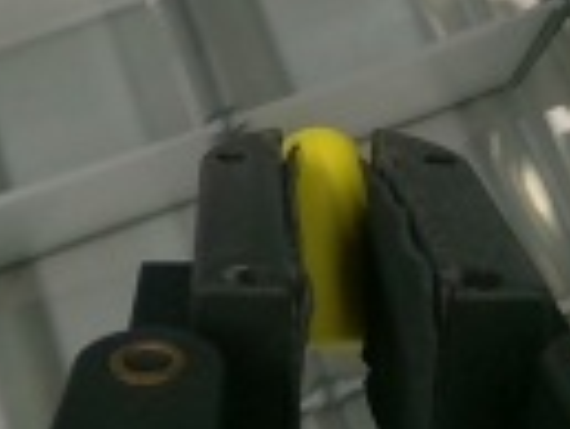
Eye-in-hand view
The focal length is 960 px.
Query: Which is the more distant of point (528, 46) and point (439, 356)?
Result: point (528, 46)
Query: Guess how far point (86, 81) is from the lens.
Result: approximately 20.7 centimetres
Query: Say the depth of point (249, 174).
Result: approximately 9.2 centimetres
Query: Estimate how far from the lens point (567, 360) is.
Result: approximately 7.1 centimetres
Query: Quick one: depth of point (311, 11)?
Result: approximately 21.1 centimetres
Query: In the actual world, point (249, 174) is how far from point (311, 11)?
Result: approximately 12.6 centimetres
Query: Guess how far point (329, 2) is from the lens.
Result: approximately 21.1 centimetres
